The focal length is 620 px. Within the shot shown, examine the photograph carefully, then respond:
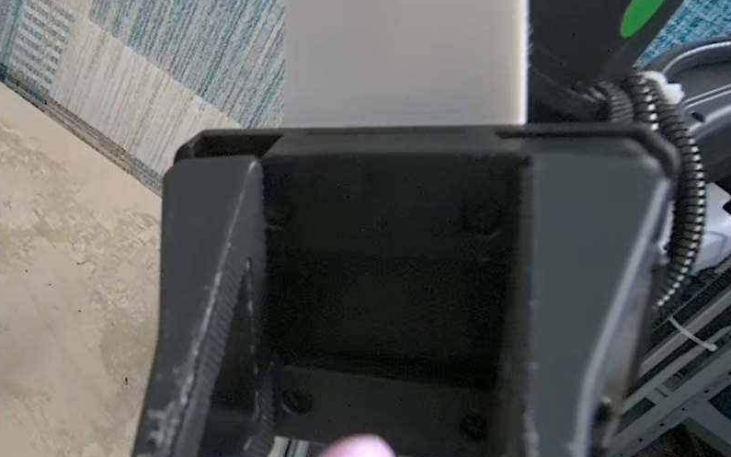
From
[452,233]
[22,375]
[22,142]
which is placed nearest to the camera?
[452,233]

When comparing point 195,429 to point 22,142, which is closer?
point 195,429

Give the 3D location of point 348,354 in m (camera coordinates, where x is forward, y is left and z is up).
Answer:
(0.146, 0.005, -0.028)

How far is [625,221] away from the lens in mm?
111

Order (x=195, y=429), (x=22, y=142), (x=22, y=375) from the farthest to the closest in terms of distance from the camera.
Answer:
(x=22, y=142) > (x=22, y=375) > (x=195, y=429)

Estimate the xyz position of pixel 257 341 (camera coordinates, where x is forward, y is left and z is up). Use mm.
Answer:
(131, 24, -23)

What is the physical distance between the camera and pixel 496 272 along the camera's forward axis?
0.135 meters

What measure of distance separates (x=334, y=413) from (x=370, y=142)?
59mm

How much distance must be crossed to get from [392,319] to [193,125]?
2.118 ft

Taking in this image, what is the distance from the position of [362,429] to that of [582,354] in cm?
6.6

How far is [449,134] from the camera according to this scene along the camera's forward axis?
0.136m

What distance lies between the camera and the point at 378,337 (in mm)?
144

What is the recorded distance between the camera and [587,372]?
9.2cm

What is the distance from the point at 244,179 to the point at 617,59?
5.03 inches

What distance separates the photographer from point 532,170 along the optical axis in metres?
0.120

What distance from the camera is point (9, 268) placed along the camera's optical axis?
46.6cm

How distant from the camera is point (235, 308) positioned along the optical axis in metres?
0.123

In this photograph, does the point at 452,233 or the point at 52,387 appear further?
the point at 52,387

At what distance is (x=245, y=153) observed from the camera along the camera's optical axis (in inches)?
5.74

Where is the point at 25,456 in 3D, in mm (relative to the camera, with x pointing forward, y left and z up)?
(356, 223, -141)

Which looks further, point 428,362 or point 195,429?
point 428,362

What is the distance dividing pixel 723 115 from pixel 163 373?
13.04 inches

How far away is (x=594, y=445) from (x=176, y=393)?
57 mm
